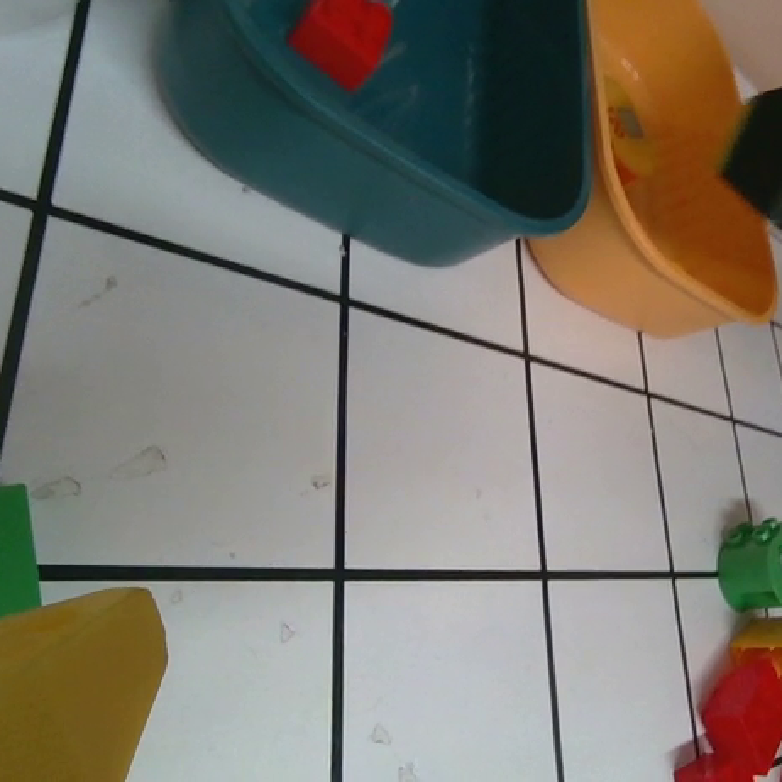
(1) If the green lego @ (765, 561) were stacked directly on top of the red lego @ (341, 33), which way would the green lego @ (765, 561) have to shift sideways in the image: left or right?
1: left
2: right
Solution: 1
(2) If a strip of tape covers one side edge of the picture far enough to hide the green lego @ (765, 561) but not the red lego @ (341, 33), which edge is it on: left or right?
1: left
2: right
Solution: 2
